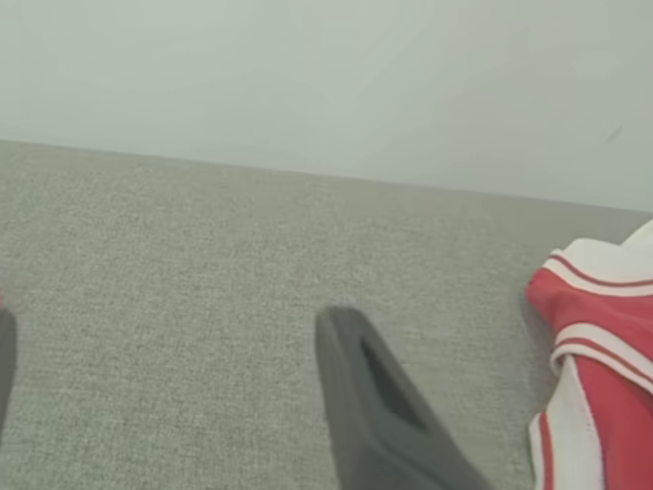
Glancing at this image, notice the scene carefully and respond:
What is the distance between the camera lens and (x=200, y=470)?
233 millimetres

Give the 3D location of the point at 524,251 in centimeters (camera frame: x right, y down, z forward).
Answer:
(9.7, 0.4, 40.7)

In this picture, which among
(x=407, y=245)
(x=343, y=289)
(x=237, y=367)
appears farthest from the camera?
(x=407, y=245)

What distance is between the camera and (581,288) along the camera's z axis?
1.155 ft

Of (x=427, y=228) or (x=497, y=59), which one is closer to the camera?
(x=427, y=228)

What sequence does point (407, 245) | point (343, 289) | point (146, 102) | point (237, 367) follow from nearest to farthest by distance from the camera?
point (237, 367)
point (343, 289)
point (407, 245)
point (146, 102)

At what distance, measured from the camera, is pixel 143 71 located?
61.4cm

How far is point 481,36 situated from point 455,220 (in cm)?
24.5

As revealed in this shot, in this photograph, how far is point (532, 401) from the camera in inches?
11.50

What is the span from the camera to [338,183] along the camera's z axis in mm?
470

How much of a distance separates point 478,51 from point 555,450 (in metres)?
0.43

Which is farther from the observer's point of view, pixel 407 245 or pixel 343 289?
pixel 407 245

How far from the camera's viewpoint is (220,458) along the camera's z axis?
0.24 meters

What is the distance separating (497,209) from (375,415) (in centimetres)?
39.0

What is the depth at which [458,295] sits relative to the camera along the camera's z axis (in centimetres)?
35.2

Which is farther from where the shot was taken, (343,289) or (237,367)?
(343,289)

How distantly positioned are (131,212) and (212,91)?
0.27 m

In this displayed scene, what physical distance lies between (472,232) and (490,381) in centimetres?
13.7

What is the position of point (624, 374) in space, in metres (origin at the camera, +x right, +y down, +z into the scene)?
(0.097, 0.044, 0.269)

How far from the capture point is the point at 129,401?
0.25 m

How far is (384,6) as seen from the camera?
24.00 inches

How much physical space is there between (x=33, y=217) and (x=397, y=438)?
0.32m

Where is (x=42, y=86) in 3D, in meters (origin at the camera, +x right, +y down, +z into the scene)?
(-0.241, -0.138, 0.610)
